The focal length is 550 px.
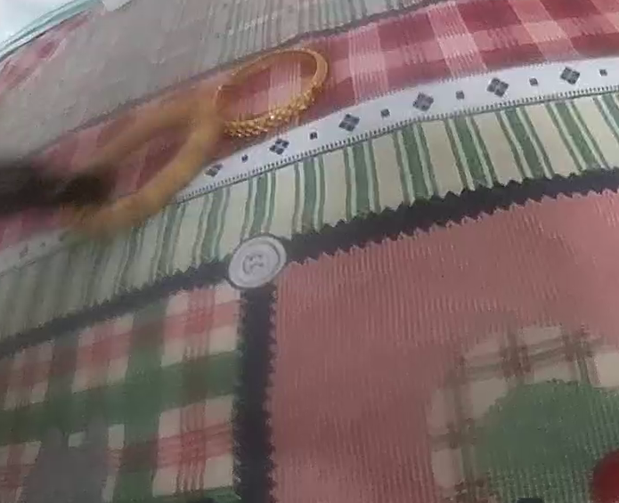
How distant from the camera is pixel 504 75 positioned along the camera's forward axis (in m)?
0.227

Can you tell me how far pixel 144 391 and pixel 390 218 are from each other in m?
0.111

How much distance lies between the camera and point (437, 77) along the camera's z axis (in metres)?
0.240

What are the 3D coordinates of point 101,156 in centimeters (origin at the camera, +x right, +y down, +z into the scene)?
(-12.5, -6.1, 31.3)

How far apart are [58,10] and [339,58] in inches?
18.77

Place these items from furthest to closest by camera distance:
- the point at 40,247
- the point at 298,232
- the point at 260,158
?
the point at 40,247, the point at 260,158, the point at 298,232

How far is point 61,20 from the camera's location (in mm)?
560

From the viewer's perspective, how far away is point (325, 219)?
209 millimetres

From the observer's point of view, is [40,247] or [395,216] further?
[40,247]

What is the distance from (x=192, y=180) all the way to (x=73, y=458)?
0.136 meters

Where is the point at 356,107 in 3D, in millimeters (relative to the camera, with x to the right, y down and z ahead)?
(20, -67, 245)

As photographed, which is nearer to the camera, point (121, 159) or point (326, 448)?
point (326, 448)

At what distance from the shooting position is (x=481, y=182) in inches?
7.59

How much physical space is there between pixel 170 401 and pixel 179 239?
7.6cm

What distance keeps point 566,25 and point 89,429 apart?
28.6 centimetres

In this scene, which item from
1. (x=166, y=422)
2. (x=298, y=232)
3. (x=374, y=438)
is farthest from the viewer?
(x=298, y=232)

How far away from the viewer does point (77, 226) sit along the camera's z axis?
279mm

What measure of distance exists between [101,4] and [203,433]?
1.724ft

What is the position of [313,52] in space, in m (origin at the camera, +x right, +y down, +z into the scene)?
(0.001, -0.108, 0.284)

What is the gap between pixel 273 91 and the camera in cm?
28.2

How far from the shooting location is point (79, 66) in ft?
1.412

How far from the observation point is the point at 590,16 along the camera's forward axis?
0.240m

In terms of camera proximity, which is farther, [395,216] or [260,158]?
[260,158]
